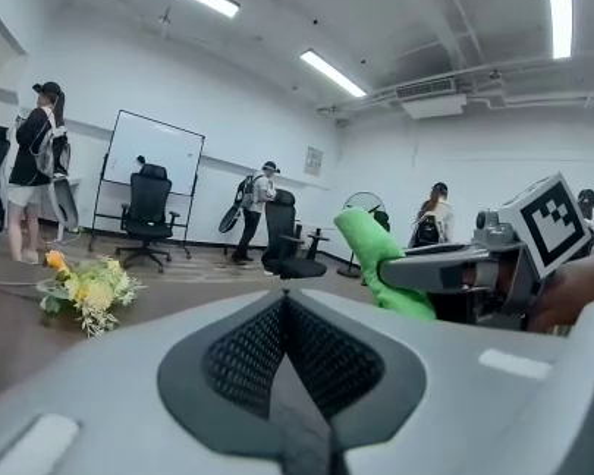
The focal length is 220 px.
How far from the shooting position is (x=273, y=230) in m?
2.103

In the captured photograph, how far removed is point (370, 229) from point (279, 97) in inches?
160.80

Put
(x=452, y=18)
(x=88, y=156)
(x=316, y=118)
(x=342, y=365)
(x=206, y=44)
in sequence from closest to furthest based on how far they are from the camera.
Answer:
1. (x=342, y=365)
2. (x=452, y=18)
3. (x=88, y=156)
4. (x=206, y=44)
5. (x=316, y=118)

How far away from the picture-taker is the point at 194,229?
320.2 centimetres

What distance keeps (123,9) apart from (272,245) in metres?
3.549

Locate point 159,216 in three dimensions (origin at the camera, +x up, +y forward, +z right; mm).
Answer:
(196, 2384, -1653)

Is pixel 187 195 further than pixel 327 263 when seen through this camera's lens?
No

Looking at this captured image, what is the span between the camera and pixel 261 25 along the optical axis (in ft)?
6.618

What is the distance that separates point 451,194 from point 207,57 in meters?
4.322

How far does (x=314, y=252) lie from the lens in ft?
8.494

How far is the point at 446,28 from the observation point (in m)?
1.534

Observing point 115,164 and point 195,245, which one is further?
point 195,245

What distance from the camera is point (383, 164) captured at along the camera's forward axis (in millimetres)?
3842

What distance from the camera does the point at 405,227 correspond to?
3553 millimetres

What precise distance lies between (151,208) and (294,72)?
3.047 metres

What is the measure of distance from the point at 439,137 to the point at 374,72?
1.508 metres

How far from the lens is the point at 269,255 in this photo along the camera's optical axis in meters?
2.109

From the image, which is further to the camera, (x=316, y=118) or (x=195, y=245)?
(x=316, y=118)

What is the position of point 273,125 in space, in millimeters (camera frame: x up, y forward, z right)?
(1954, 3509, -402)

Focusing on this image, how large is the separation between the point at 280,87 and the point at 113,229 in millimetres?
3587

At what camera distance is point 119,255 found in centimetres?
210.8

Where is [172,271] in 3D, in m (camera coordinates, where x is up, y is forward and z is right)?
(-0.423, 2.250, -1.341)

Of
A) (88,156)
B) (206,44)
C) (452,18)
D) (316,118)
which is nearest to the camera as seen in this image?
(452,18)
